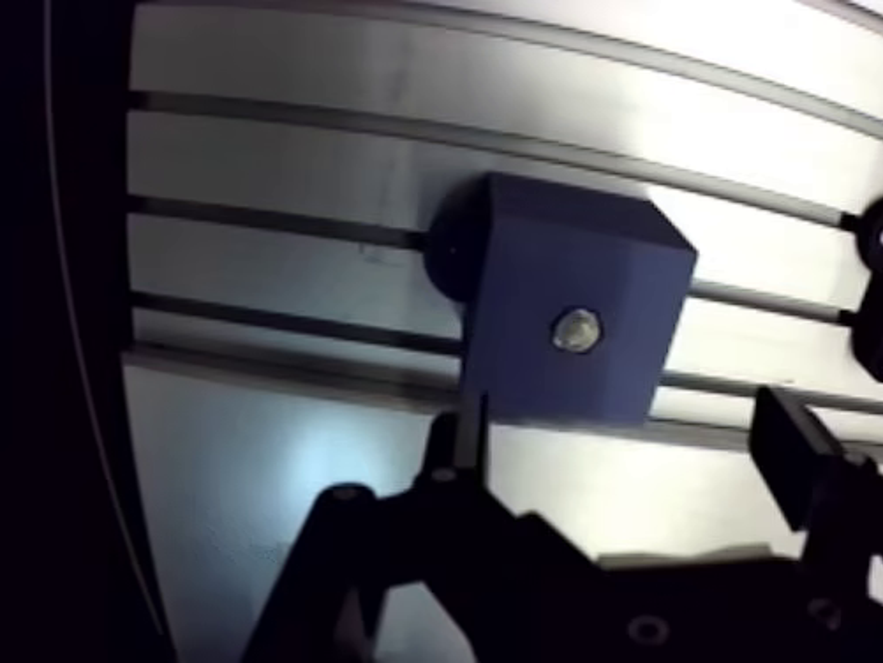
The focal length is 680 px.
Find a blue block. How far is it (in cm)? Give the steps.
Pixel: (586, 251)
Opposite edges: (472, 291), (673, 326)
Size in pixels = √((673 − 472)² + (326 − 291)²) = 204 px
Real size ≈ 7.5 cm
Distance from the camera = focal length × real size / size in pixels = 680 × 7.5 / 204 = 25.0 cm
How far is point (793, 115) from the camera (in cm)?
27.8
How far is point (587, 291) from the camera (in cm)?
23.7
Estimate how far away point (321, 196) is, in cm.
28.7
